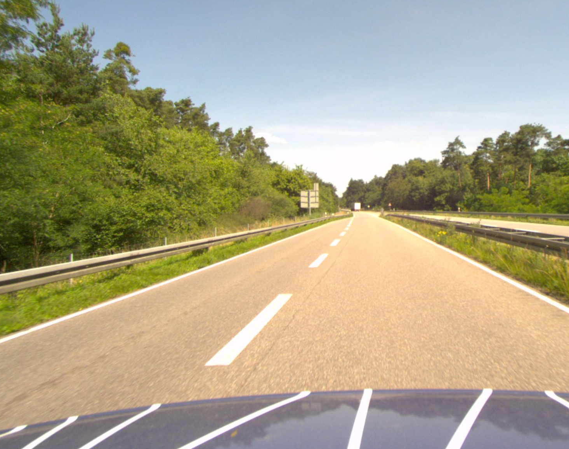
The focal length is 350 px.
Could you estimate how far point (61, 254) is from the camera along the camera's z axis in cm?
1918

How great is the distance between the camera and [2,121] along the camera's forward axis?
9.67 m

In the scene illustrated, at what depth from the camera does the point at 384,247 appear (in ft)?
47.8

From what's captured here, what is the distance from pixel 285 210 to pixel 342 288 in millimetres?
37152

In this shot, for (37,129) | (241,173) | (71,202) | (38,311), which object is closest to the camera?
(38,311)

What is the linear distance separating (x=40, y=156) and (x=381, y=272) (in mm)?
10029

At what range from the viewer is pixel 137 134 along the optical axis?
85.7 feet

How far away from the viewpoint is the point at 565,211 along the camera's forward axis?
24186 mm

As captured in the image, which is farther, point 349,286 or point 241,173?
point 241,173

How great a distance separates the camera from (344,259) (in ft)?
38.1

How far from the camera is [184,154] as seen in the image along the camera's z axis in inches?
1239

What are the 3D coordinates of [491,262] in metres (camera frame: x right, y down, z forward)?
(5.26, 0.98, 8.06)

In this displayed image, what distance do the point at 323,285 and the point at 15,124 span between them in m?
7.98

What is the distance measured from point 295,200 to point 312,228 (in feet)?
72.0

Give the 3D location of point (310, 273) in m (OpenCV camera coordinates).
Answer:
(0.79, 1.31, 9.56)

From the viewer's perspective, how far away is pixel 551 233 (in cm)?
1619

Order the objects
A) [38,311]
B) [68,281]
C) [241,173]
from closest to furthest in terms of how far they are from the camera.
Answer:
[38,311]
[68,281]
[241,173]

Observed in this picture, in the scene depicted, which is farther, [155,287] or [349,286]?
[155,287]

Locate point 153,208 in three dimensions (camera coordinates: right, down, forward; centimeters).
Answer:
(-616, -82, 1984)

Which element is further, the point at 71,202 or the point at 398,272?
the point at 71,202

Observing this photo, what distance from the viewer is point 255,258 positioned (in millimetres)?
13490

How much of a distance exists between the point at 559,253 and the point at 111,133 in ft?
83.6

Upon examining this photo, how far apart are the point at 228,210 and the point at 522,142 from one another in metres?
57.0
